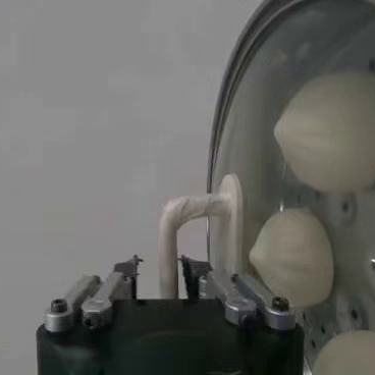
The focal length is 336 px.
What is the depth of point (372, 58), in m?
0.20
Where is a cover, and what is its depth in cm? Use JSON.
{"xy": [247, 122], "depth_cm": 26.6}
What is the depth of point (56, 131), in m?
0.48
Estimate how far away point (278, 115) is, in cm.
25.9
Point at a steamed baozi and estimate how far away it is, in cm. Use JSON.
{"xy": [334, 130], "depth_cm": 18.2}
